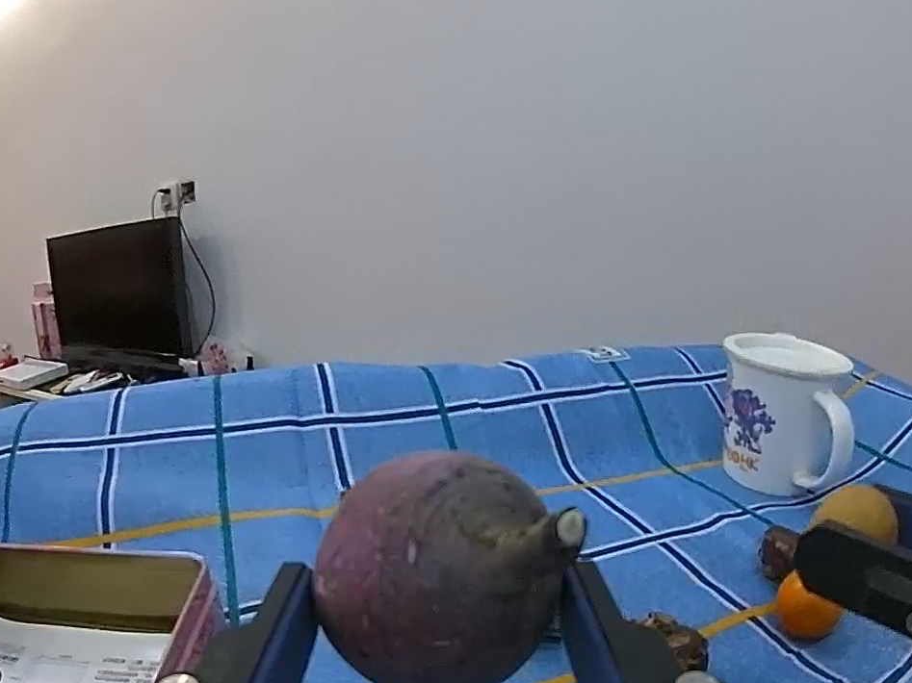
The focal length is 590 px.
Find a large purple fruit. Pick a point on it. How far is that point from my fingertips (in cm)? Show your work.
Where the fingertips would meet: pixel (437, 579), depth ≈ 13.1 cm
Large purple fruit: pixel (441, 560), depth ≈ 9.8 cm
Forward = object depth − fingertip depth = 9.8 − 13.1 = -3.3 cm
Right of the fingertips ≈ 0.1 cm
Down from the fingertips ≈ -1.2 cm
Distance = √(forward² + right² + down²) = √((-3.3)² + 0.1² + (-1.2)²) = 3.5 cm
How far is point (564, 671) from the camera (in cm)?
22.4
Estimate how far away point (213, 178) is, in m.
1.588
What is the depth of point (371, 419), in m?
0.400
